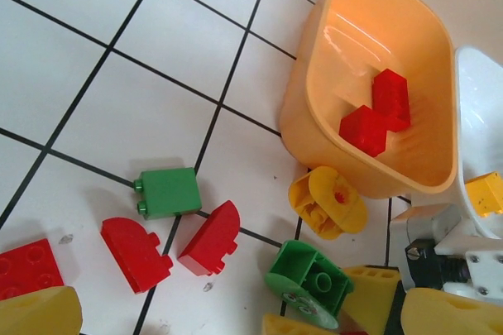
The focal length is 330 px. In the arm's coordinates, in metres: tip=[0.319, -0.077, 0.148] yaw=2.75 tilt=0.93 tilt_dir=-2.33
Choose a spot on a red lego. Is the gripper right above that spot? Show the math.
Red lego: pixel (24, 270)
Spot straight below the gripper: (147, 310)
Error right in the image: about -0.072 m
Error up in the image: about 0.019 m
Image right, in the arm's axes = (cos(yaw), sin(yaw)) = (cos(2.75), sin(2.75)) = (-0.924, 0.382)
Image up, in the arm's axes = (-sin(yaw), cos(yaw)) = (-0.382, -0.924)
Move = error right * image right + error up * image up = -0.072 * (-0.924, 0.382) + 0.019 * (-0.382, -0.924) = (0.059, -0.045) m
New position = tip + move = (0.319, -0.077) + (0.059, -0.045) = (0.378, -0.122) m
Distance to move = sqrt(0.059^2 + (-0.045)^2) = 0.074 m
Lined up (within 0.02 m)? 0.074 >= 0.02, so no
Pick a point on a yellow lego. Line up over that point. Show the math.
Yellow lego: pixel (483, 189)
Spot straight below the gripper: (147, 310)
Error right in the image: about 0.351 m
Error up in the image: about 0.130 m
Image right, in the arm's axes = (cos(yaw), sin(yaw)) = (cos(2.75), sin(2.75)) = (-0.924, 0.382)
Image up, in the arm's axes = (-sin(yaw), cos(yaw)) = (-0.382, -0.924)
Move = error right * image right + error up * image up = 0.351 * (-0.924, 0.382) + 0.130 * (-0.382, -0.924) = (-0.374, 0.014) m
New position = tip + move = (0.319, -0.077) + (-0.374, 0.014) = (-0.055, -0.063) m
Distance to move = sqrt((-0.374)^2 + 0.014^2) = 0.374 m
Lined up to begin with (within 0.02 m)? 0.374 >= 0.02, so no
